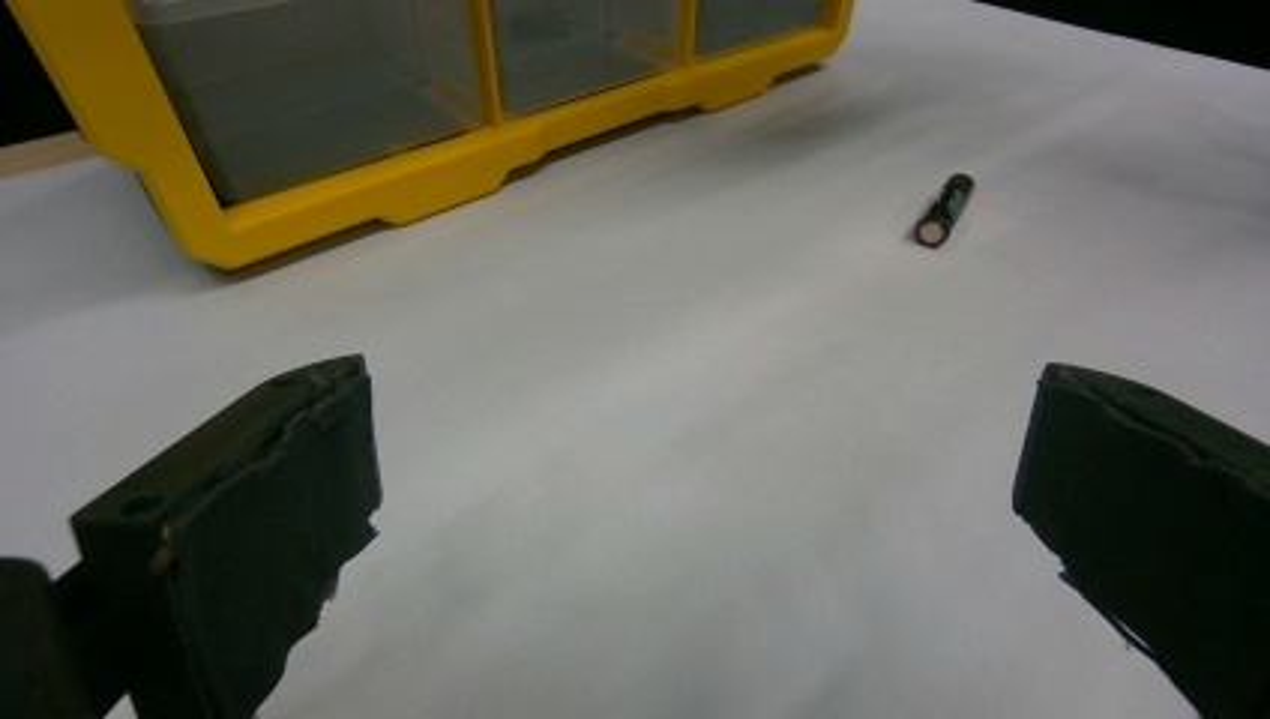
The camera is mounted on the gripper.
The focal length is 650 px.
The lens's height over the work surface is 158 mm.
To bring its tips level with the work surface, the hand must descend 74 mm.
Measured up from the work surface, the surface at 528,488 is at 0 mm.
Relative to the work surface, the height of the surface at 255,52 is 76 mm.
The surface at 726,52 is 26 mm above the work surface.
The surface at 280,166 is 36 mm above the work surface.
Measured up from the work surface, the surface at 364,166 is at 26 mm.
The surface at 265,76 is 68 mm above the work surface.
